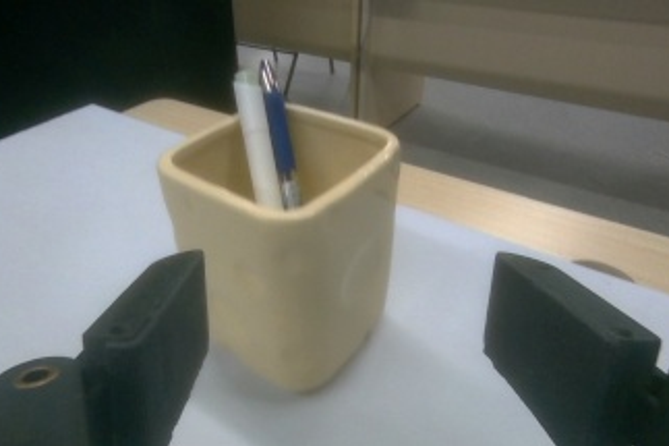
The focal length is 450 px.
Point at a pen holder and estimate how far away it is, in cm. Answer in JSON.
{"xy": [297, 264], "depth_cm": 16.5}
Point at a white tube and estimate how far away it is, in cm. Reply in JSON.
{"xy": [245, 86], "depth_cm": 20.0}
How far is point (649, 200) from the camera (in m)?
1.501
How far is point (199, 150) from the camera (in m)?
0.201
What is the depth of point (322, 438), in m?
0.209
